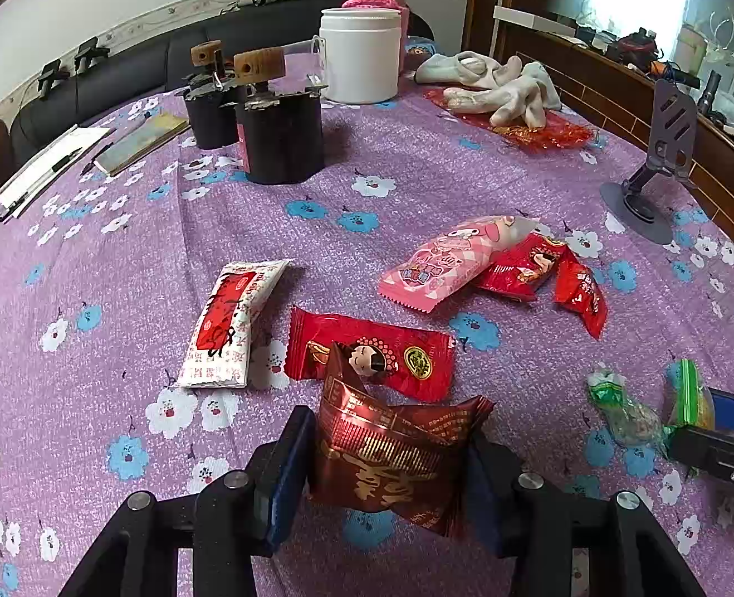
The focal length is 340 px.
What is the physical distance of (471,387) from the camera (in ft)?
0.432

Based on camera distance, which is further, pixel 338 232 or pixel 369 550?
pixel 338 232

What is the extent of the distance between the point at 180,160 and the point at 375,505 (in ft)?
0.988

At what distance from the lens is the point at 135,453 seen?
0.109 metres

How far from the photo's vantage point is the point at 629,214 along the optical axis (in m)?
0.222

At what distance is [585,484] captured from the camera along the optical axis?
10.2 cm

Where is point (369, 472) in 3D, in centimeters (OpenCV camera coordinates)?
(0.0, 4.8, 8.7)

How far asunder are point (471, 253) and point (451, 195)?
0.258 feet

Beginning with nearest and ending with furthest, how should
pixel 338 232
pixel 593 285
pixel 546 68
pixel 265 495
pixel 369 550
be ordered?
pixel 265 495
pixel 369 550
pixel 593 285
pixel 338 232
pixel 546 68

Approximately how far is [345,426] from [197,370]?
0.239 feet

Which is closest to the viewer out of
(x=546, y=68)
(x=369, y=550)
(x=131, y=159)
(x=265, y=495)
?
(x=265, y=495)

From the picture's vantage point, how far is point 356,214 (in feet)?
0.641

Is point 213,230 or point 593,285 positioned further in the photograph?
point 213,230

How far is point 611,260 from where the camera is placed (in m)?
0.181

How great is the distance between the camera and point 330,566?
3.52 inches

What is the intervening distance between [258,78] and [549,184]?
0.670ft

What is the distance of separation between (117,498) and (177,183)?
0.717 ft

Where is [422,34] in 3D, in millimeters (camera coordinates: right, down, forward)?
(220, -1135, 1125)

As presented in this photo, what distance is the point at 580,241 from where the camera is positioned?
0.625ft

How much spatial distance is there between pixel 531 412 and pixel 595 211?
0.505 feet

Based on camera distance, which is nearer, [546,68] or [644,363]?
[644,363]

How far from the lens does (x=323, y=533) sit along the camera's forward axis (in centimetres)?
9.7

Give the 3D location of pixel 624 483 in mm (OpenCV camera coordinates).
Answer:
(111, 78, 100)
